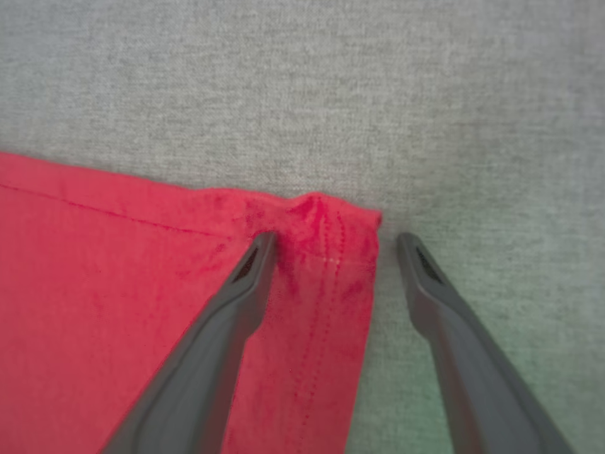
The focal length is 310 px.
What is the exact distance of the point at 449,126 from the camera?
92 mm

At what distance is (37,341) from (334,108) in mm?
138

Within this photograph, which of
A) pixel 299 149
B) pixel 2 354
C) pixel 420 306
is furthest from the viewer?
pixel 2 354

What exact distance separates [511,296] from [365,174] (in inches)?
2.30

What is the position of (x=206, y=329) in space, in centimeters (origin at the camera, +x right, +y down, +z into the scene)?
(-2.2, 2.3, 7.2)

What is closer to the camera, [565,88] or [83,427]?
[565,88]

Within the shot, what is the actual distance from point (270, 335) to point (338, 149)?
0.064 m

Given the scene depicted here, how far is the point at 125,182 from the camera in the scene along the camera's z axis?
11.5cm

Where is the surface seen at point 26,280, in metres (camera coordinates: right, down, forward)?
(-0.105, 0.020, 0.123)

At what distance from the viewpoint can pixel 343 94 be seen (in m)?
0.100

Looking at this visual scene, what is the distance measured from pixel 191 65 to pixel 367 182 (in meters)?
0.076

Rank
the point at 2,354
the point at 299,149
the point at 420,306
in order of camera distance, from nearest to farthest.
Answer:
the point at 420,306 → the point at 299,149 → the point at 2,354

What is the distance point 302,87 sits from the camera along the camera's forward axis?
103 mm

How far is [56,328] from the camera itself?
0.119 meters

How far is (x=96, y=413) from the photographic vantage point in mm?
114

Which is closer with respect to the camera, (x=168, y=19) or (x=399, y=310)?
(x=399, y=310)

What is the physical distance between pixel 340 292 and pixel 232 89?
0.257 feet

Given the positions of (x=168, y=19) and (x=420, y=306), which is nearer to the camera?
(x=420, y=306)

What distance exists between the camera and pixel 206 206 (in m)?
0.107

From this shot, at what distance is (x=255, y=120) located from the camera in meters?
0.106

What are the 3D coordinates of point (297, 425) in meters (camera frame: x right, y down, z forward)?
(-0.002, 0.064, 0.100)

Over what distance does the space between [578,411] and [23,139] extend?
22.0 centimetres

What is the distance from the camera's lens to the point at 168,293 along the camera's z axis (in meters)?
0.110
